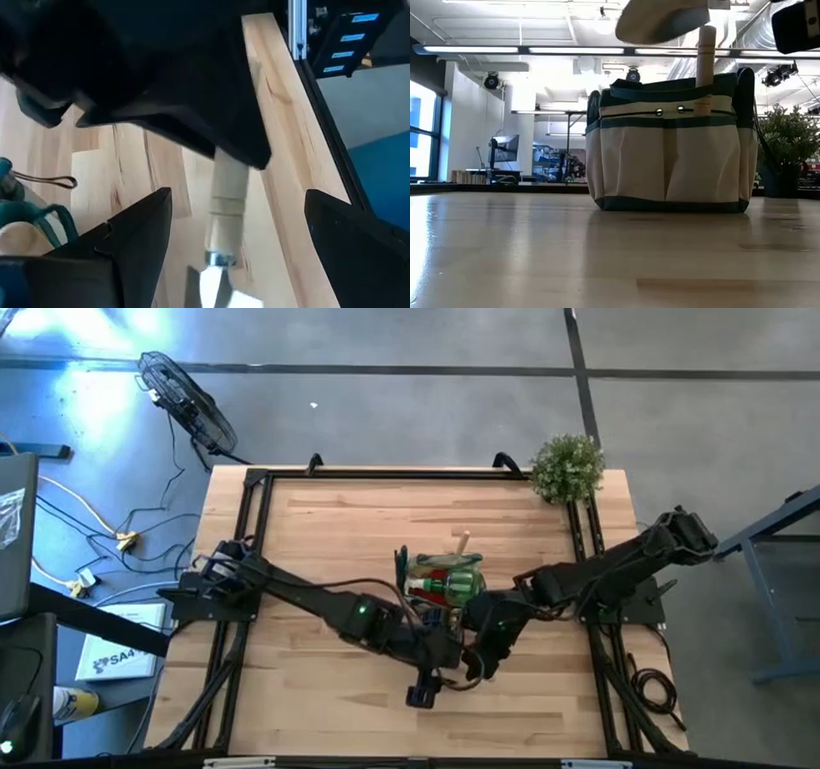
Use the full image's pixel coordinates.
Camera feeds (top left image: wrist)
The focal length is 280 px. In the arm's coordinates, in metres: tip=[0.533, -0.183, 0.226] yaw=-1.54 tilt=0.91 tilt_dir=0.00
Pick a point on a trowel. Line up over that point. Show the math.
Trowel: at (224, 214)
Going straight down, the gripper lands at: (233, 221)
Error right in the picture ~ -0.005 m
Error up in the picture ~ 0.003 m
Picture right, in the arm's axes = (cos(yaw), sin(yaw)) = (cos(-1.54), sin(-1.54)) = (0.031, -1.000)
Picture up, in the arm's axes = (-sin(yaw), cos(yaw)) = (1.000, 0.031)
Move = error right * picture right + error up * picture up = -0.005 * (0.031, -1.000) + 0.003 * (1.000, 0.031) = (0.003, 0.005) m
Target = tip + move = (0.533, -0.183) + (0.003, 0.005) = (0.536, -0.178) m
Length of the move = sqrt(0.003**2 + 0.005**2) = 0.006 m
Lined up already (within 0.02 m)? 0.006 < 0.02, so yes
